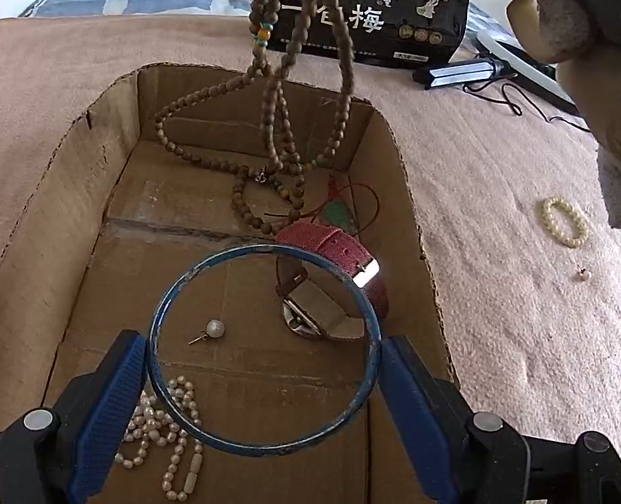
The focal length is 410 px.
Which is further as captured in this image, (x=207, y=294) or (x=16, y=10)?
(x=16, y=10)

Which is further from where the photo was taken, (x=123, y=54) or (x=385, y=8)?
(x=385, y=8)

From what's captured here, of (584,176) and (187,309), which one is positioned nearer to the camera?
(187,309)

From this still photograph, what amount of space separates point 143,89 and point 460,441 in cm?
26.0

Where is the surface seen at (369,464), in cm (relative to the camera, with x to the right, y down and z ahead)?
(3.0, 10.0, 17.5)

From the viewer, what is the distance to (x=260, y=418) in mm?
176

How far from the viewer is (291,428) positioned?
17.7 centimetres

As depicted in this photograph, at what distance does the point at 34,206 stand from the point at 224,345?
11.2cm

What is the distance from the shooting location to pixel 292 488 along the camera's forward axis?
0.524 ft

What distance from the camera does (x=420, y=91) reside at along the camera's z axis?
42.2 centimetres

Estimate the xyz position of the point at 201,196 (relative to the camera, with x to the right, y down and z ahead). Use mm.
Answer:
(-67, -34, 246)

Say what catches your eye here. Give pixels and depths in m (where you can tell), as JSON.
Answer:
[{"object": "open box", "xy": [20, 266], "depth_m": 0.138}, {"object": "pearl strand", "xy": [166, 439]}, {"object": "pink blanket", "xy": [524, 346], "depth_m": 0.243}, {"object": "small pearl bracelet", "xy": [565, 221]}, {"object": "blue bangle", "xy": [368, 339]}, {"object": "bead necklace", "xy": [282, 127]}]

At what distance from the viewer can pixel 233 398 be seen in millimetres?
178

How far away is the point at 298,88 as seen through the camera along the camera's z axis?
24.8 centimetres

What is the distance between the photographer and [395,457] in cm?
15.9

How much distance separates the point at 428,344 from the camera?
16.4 cm

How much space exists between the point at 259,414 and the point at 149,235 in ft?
0.38

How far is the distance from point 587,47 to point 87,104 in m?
0.34
